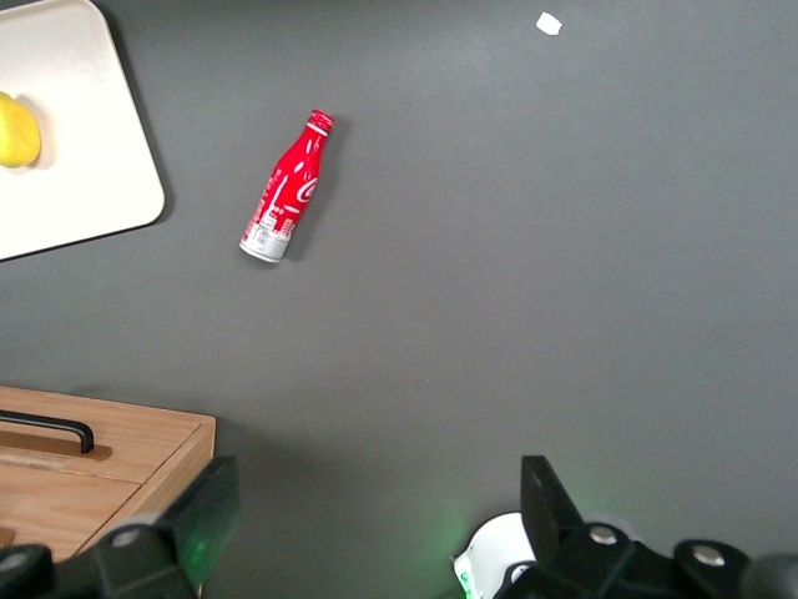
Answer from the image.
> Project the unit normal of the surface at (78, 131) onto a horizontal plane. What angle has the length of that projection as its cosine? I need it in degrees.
89 degrees.
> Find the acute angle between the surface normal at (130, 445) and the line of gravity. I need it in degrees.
86 degrees.
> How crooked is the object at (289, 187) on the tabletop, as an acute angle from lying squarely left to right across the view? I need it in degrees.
60 degrees.
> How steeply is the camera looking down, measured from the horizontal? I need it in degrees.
80 degrees.
